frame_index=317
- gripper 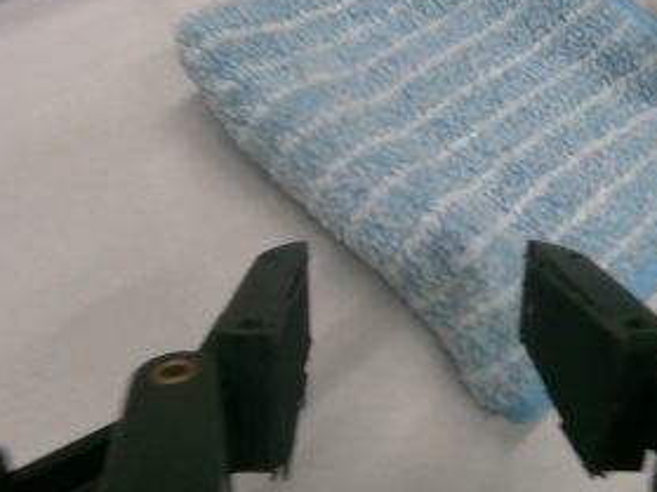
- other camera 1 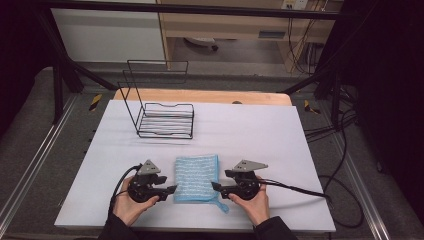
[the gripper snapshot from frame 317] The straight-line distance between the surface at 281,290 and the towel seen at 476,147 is 11.5cm.
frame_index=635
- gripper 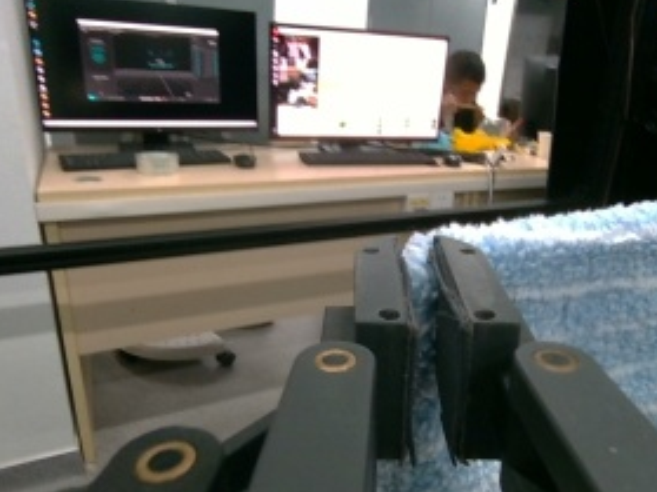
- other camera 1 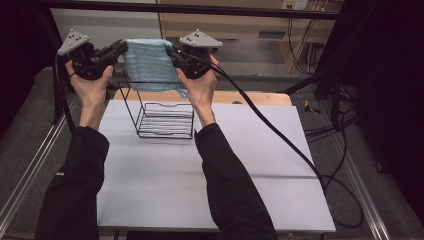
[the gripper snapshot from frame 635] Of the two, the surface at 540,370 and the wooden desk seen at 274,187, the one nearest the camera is the surface at 540,370.
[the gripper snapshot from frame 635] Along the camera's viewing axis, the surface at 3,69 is 102.2cm out.
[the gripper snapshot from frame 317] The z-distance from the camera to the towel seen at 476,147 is 17.0cm.
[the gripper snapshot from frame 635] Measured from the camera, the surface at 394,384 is 8.1cm away.
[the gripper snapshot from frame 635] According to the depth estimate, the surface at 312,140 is 171.9cm from the camera.
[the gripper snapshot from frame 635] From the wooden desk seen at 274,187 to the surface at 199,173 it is 21.6cm.
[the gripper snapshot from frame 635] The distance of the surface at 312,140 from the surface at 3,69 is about 89.9cm.
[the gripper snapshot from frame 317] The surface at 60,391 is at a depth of 13.2cm.
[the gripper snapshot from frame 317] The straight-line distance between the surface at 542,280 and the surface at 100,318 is 11.3cm.
